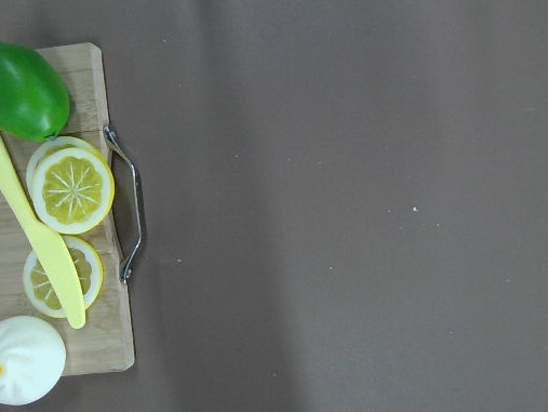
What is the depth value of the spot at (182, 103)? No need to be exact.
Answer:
0.37 m
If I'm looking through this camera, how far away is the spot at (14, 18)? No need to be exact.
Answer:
0.39 m
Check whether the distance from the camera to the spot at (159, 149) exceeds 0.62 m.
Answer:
No
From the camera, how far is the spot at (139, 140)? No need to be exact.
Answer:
0.38 m
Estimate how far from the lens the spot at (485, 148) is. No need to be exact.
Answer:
0.35 m
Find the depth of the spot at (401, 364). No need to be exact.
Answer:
0.36 m
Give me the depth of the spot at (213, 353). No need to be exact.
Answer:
0.37 m
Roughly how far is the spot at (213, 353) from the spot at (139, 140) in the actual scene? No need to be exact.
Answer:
0.17 m
